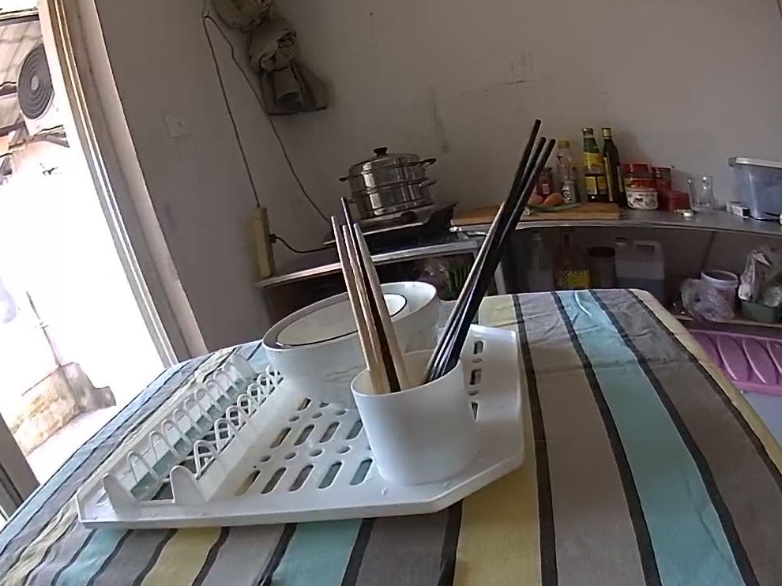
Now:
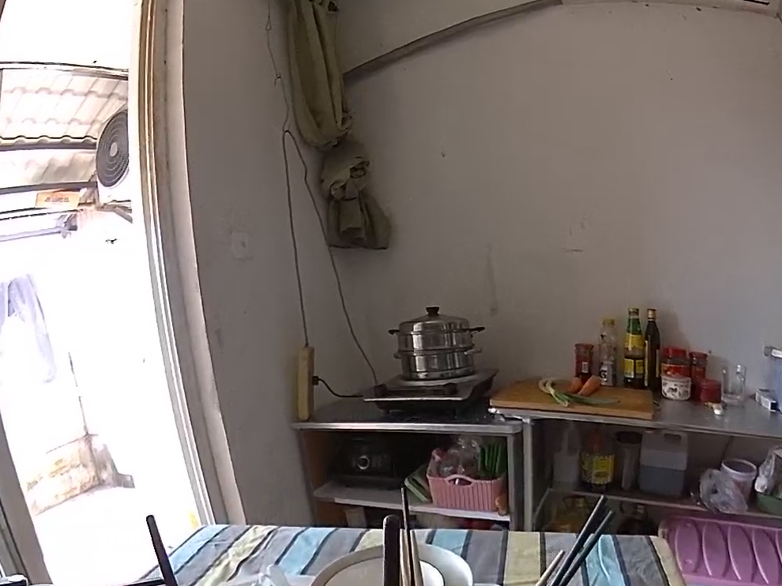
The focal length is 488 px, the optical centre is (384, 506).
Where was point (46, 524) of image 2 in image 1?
[35, 459]
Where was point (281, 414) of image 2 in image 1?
[243, 277]
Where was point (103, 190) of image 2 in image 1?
[30, 124]
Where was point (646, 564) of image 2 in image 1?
[628, 304]
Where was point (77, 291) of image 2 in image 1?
[24, 228]
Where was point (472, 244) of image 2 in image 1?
[413, 89]
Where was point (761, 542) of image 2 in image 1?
[752, 348]
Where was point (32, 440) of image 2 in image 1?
[6, 384]
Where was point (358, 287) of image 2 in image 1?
[303, 149]
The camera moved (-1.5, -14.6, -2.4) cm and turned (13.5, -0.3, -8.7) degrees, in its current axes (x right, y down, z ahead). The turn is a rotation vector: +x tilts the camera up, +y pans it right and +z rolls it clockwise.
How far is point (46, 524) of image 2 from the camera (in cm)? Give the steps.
In image 1: (35, 459)
Lens distortion: too large to triangulate
Estimated depth ≈ 299.7 cm
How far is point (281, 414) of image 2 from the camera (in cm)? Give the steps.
In image 1: (243, 277)
Lens distortion: too large to triangulate
Estimated depth ≈ 149.7 cm
